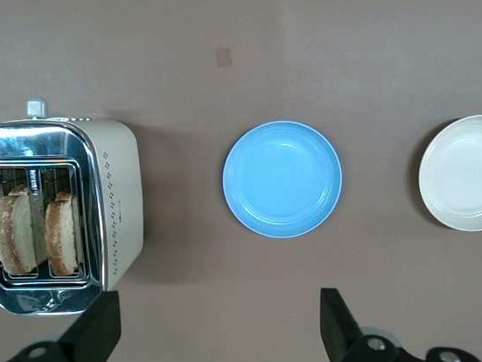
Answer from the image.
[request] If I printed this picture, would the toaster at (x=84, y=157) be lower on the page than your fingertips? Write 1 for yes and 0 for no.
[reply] 0
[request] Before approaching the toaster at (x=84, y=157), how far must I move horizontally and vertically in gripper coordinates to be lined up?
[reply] 7.1 in left, then 2.1 in up
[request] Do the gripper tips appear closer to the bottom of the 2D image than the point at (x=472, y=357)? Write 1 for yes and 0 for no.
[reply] 0
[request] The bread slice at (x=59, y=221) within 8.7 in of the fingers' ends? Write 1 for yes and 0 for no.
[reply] 0
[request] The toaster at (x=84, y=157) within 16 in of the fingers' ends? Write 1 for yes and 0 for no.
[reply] 1
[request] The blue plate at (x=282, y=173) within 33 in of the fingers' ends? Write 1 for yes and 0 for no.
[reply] 1
